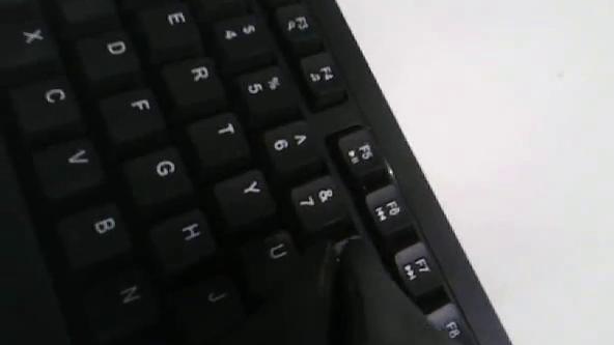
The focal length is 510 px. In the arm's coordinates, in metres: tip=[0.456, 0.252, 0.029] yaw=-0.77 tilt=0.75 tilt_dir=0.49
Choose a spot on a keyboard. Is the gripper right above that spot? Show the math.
Keyboard: pixel (199, 124)
Going straight down, the gripper lands at: (312, 309)
Offset right in the image ≈ -0.035 m
Offset up in the image ≈ 0.051 m
Image right, in the arm's axes = (cos(yaw), sin(yaw)) = (cos(-0.77), sin(-0.77)) = (0.718, -0.696)
Image up, in the arm's axes = (-sin(yaw), cos(yaw)) = (0.696, 0.718)
Move = offset right × image right + offset up × image up = -0.035 × (0.718, -0.696) + 0.051 × (0.696, 0.718) = (0.010, 0.061) m
Target = tip + move = (0.456, 0.252) + (0.010, 0.061) = (0.466, 0.313) m
Length of the move = √(0.010² + 0.061²) = 0.062 m
Lined up (within 0.02 m)? 0.062 ≥ 0.02, so no
